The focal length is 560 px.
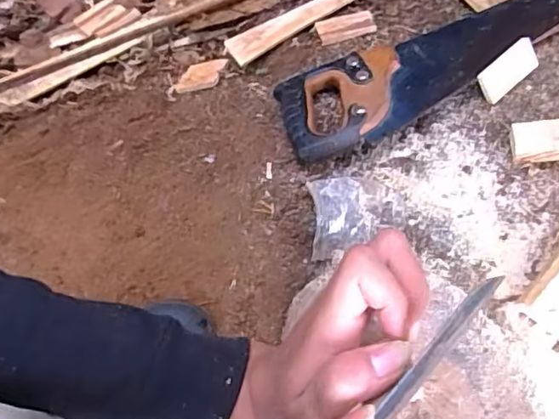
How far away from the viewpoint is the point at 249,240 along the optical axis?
57.1 centimetres

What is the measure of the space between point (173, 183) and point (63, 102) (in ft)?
0.94

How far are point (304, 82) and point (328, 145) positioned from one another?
93 mm

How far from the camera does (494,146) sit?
56.5 cm

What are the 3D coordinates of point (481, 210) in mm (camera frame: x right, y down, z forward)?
(200, 1, 536)

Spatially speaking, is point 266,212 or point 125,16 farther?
point 125,16

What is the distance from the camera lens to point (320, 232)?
523mm

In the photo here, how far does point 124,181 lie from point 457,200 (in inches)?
13.83

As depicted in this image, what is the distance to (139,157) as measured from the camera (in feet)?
2.11

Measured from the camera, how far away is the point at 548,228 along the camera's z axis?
1.686ft

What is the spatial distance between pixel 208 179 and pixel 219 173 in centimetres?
1.3

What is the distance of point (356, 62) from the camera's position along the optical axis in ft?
2.03

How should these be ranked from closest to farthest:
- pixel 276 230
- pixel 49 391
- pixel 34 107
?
pixel 49 391, pixel 276 230, pixel 34 107

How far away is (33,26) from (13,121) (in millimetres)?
254

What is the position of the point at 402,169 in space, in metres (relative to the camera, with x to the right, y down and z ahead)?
(0.129, -0.042, 0.570)

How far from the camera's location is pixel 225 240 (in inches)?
22.81

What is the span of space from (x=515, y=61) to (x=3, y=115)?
659 millimetres

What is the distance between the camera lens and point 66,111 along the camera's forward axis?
0.78 m

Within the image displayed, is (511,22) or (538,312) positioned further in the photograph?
(511,22)

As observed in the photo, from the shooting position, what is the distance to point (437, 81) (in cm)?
58.4

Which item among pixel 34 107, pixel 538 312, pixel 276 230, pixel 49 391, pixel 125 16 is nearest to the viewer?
pixel 49 391

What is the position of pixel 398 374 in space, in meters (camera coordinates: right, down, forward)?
(0.054, 0.074, 0.248)

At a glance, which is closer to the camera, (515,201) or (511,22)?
(515,201)
